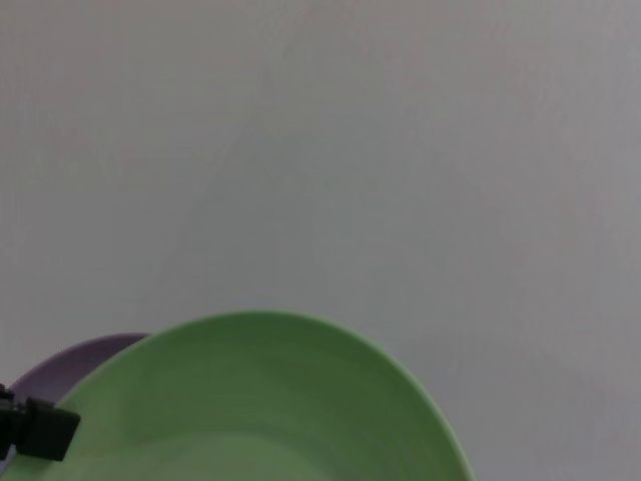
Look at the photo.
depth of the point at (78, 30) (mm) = 720
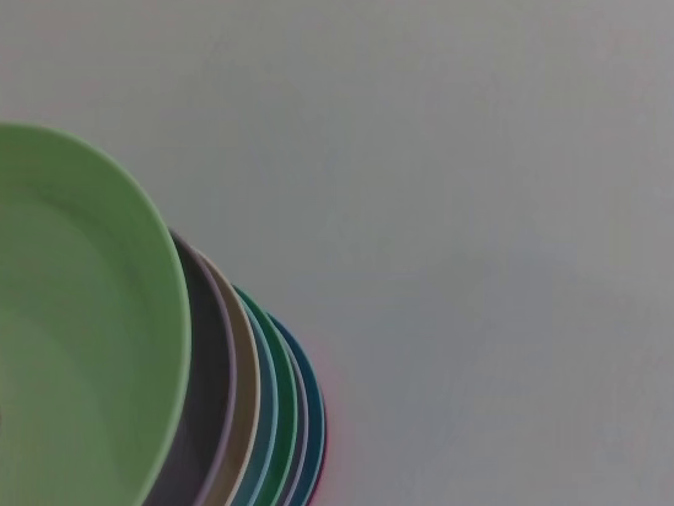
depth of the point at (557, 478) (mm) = 476
